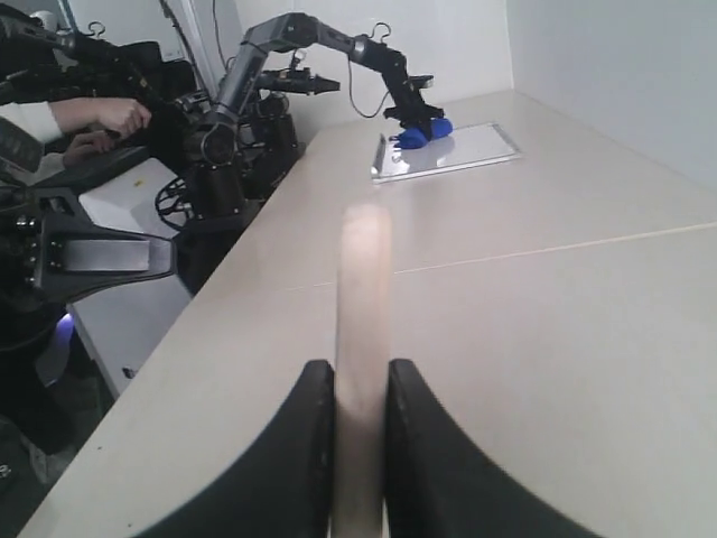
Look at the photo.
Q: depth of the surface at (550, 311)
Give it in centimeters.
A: It's about 54.8 cm away.
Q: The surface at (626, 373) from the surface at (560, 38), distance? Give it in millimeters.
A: Looks like 1076 mm.
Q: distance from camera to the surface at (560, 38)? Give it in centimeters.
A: Its depth is about 130.1 cm.
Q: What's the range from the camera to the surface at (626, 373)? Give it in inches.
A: Its depth is about 17.3 in.
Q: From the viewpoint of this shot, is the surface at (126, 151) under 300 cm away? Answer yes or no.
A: Yes.
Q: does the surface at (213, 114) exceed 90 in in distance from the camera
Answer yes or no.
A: No.
